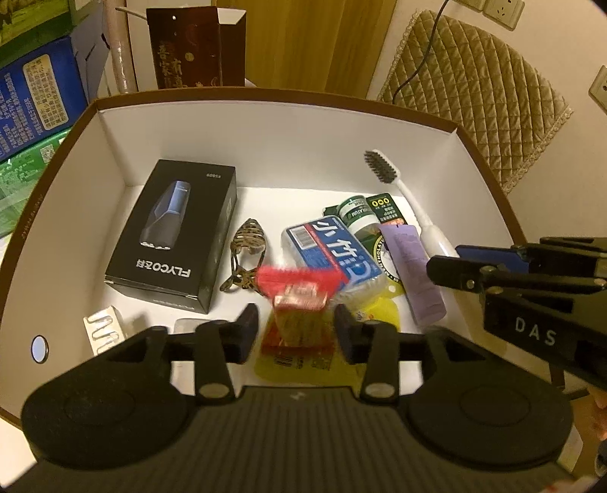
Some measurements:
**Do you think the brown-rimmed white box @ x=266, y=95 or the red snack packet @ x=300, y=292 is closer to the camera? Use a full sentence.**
Of the brown-rimmed white box @ x=266, y=95 and the red snack packet @ x=300, y=292, the camera is closer to the red snack packet.

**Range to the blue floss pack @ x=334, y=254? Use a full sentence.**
The range from the camera to the blue floss pack @ x=334, y=254 is 213 millimetres.

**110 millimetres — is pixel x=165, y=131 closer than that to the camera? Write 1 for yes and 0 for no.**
0

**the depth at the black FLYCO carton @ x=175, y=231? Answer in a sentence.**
The camera's distance to the black FLYCO carton @ x=175, y=231 comes out to 200 millimetres.

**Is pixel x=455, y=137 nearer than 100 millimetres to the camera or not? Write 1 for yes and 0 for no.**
0

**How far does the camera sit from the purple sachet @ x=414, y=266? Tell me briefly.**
The depth of the purple sachet @ x=414, y=266 is 252 millimetres.

